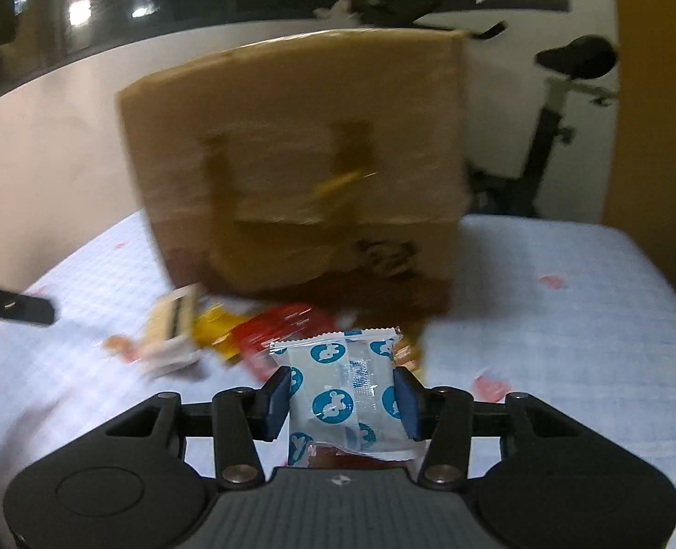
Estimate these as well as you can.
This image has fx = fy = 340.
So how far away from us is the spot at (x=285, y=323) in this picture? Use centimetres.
27.2 cm
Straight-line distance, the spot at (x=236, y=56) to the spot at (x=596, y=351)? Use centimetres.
35.4 cm
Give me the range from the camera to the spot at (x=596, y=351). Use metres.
0.217 m
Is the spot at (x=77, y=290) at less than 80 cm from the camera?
yep
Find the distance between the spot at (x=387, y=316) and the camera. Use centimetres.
28.8 cm
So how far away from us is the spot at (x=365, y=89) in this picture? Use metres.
0.200 m
